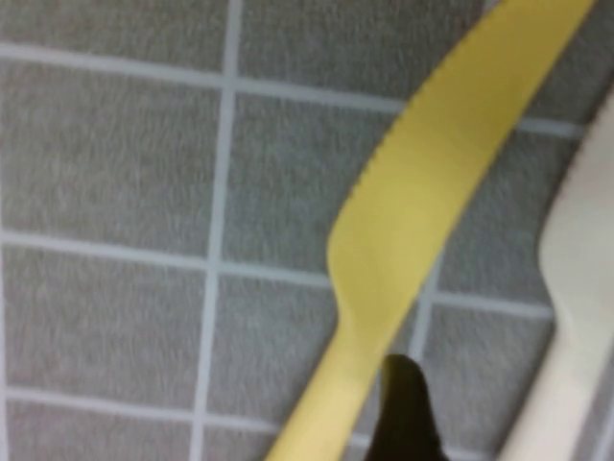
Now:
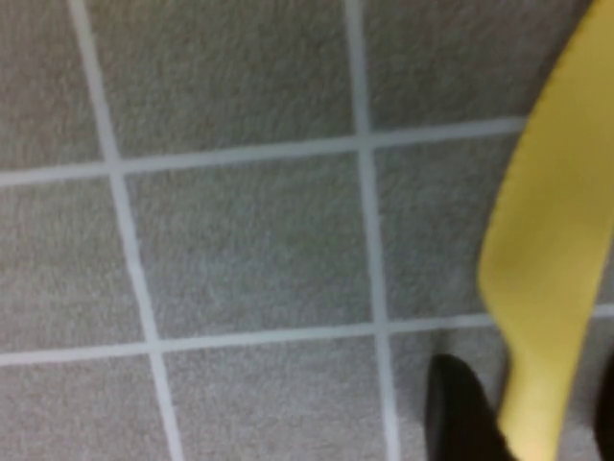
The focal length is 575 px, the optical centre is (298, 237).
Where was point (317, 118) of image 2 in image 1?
[185, 52]
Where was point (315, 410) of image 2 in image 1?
[136, 334]
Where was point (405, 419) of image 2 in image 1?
[219, 359]
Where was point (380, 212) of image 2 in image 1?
[230, 158]
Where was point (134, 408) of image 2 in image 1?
out of view
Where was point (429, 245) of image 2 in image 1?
[270, 200]
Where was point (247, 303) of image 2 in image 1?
[87, 215]
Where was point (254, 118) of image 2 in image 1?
[125, 37]
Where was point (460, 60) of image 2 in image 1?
[326, 33]
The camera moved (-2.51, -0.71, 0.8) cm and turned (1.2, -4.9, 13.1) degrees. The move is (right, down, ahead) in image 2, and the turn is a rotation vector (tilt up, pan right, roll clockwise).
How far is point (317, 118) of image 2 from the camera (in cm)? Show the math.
In image 1: (185, 52)
Lens distortion: small
Corrected for the turn = (185, 52) rotated by (-1.2, 4.9, -13.1) degrees = (199, 92)
Parallax in x = 199 − 317 = -118 px
Pixels from centre = 199 − 298 = -99 px
Depth = (focal length × move right − pixels from centre × move ahead) / parallax = (575 × (-2.51) − (-99) × 0.8) / (-118) = (-1443.25 − (-79.2)) / (-118) = -1364.05 / (-118) = 11.6 cm
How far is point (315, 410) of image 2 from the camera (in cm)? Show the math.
In image 1: (136, 334)
Lens distortion: small
Corrected for the turn = (136, 334) rotated by (-1.2, 4.9, -13.1) degrees = (214, 373)
Parallax in x = 214 − 315 = -101 px
Pixels from centre = 214 − 298 = -84 px
Depth = (focal length × move right − pixels from centre × move ahead) / parallax = (575 × (-2.51) − (-84) × 0.8) / (-101) = (-1443.25 − (-67.2)) / (-101) = -1376.05 / (-101) = 13.6 cm
